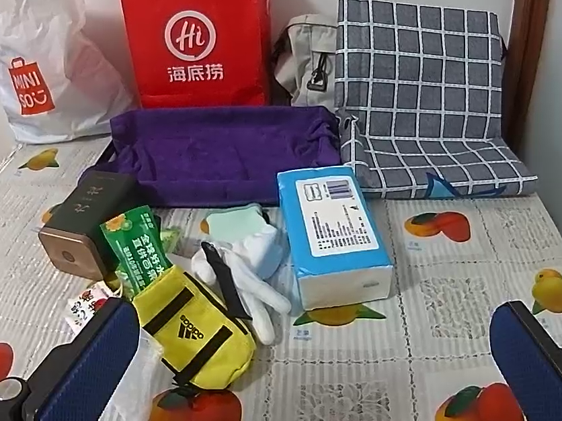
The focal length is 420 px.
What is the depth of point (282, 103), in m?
0.734
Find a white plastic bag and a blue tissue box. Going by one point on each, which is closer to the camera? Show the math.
White plastic bag: pixel (58, 88), depth ≈ 55.9 cm
Blue tissue box: pixel (341, 264), depth ≈ 36.8 cm
Compare the depths: 36.8 < 55.9
Closer: blue tissue box
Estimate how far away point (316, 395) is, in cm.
31.9
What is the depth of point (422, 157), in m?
0.579
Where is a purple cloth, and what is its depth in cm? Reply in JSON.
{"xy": [222, 155], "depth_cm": 60.6}
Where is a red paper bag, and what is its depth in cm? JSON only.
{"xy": [196, 19], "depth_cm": 59.3}
